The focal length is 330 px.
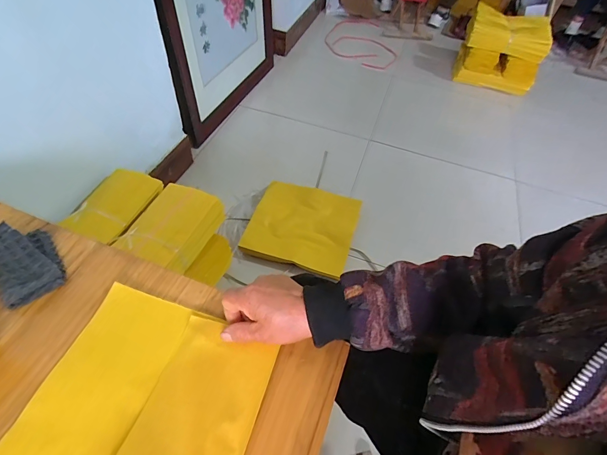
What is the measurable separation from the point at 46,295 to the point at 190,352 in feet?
0.656

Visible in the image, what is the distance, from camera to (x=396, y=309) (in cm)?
34.0

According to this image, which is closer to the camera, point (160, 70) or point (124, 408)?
point (124, 408)

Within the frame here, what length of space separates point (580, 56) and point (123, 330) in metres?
2.629

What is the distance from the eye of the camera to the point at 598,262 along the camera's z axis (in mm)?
196

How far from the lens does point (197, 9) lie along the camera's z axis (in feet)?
3.407

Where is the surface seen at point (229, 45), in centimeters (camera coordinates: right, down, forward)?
(-27.9, -68.9, 126.7)

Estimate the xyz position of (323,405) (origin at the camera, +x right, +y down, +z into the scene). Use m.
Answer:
(0.022, 0.193, 0.363)

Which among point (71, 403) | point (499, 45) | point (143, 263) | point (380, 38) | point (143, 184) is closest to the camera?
point (71, 403)

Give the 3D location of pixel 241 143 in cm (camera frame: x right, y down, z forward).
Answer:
(-26.2, -35.3, 140.7)

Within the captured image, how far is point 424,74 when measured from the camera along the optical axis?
1.733 meters

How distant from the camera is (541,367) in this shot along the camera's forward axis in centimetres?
19.7

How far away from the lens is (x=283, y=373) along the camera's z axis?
0.372 metres

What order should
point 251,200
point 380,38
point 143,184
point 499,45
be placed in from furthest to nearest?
1. point 380,38
2. point 499,45
3. point 251,200
4. point 143,184

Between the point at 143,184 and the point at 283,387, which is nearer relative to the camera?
the point at 283,387

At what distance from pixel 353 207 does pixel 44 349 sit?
2.836 feet

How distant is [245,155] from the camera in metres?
1.430

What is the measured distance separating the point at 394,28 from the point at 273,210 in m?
1.597

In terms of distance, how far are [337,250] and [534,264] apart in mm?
735

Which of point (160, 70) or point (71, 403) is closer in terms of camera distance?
point (71, 403)

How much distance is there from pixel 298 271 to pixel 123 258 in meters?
0.598

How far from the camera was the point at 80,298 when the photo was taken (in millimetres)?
410

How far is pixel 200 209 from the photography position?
28.94 inches
